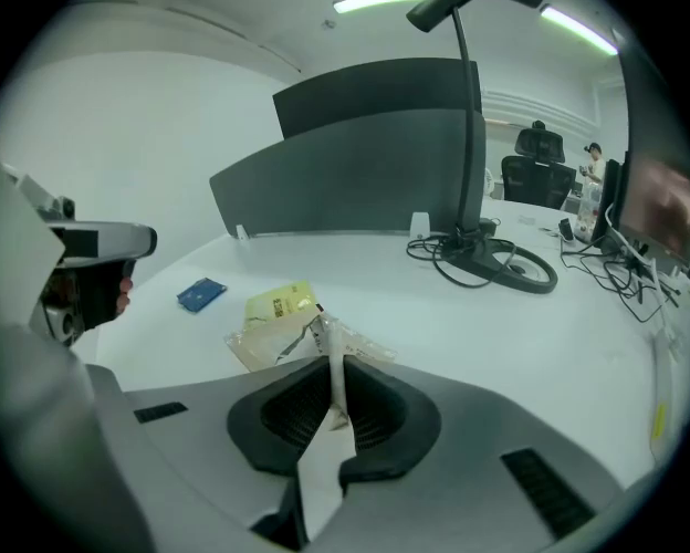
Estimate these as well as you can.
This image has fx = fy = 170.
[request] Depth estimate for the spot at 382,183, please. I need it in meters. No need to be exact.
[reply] ~0.31 meters.
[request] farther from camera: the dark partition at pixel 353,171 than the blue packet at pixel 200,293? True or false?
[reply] True.
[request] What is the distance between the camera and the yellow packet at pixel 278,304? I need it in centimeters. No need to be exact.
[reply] ~21 centimeters.
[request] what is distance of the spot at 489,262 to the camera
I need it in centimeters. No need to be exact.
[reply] ~21 centimeters.
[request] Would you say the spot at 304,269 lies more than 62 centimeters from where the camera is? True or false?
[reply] False.
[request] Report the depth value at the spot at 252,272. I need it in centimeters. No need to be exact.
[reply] ~32 centimeters.
